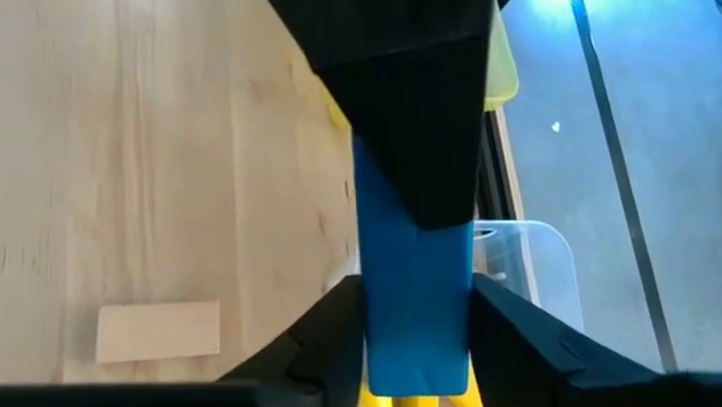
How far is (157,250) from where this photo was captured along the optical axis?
0.261 metres

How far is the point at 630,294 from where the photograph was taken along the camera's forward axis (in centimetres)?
153.7

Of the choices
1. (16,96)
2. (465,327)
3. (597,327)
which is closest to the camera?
(465,327)

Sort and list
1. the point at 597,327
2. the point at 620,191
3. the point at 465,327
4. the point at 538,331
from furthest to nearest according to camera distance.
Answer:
the point at 620,191, the point at 597,327, the point at 465,327, the point at 538,331

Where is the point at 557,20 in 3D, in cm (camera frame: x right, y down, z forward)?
(82.0, -76.1, 180.7)

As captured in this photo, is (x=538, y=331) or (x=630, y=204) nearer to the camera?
(x=538, y=331)

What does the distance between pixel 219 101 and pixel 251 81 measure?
0.029 m

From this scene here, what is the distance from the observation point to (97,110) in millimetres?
272

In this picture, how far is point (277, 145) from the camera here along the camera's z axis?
308 mm

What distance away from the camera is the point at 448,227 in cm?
8.8

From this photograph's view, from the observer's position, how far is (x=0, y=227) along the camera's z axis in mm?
237

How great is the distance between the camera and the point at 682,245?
171.7 centimetres

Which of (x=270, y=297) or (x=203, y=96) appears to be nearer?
(x=270, y=297)

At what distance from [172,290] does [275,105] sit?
0.472 ft

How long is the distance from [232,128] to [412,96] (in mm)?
254

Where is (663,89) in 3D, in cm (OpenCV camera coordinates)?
(137.9, -52.0, 194.6)

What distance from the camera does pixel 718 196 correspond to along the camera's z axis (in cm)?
188.3

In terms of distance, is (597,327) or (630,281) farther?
(630,281)

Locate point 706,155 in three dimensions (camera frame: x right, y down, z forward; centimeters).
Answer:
(157.8, -22.1, 193.4)

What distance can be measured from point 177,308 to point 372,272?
0.189 metres

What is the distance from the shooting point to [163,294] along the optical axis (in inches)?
10.05

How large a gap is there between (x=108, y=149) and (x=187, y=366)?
138mm

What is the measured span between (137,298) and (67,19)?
183mm
